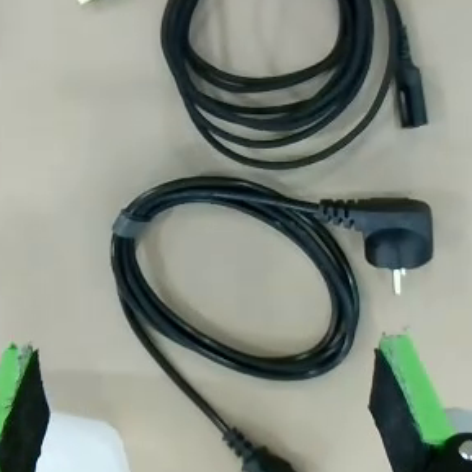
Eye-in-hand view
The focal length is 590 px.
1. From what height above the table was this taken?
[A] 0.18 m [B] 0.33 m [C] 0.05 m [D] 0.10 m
[B]
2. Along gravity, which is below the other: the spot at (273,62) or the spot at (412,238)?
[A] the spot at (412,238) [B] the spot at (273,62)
[B]
